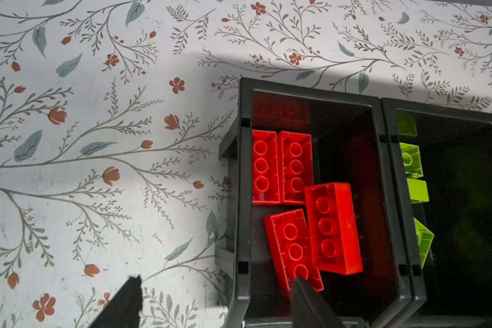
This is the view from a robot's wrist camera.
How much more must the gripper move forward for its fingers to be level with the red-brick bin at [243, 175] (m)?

Estimated 0.078 m.

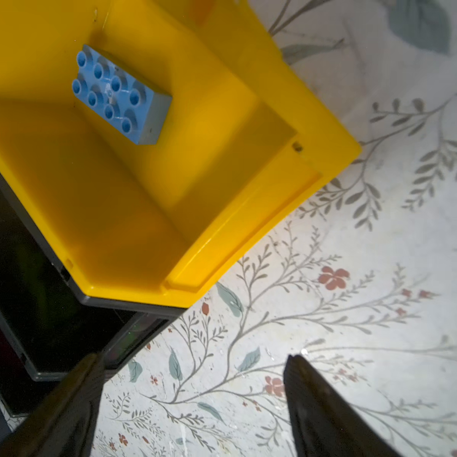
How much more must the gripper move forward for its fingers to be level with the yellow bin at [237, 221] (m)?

Estimated 0.045 m.

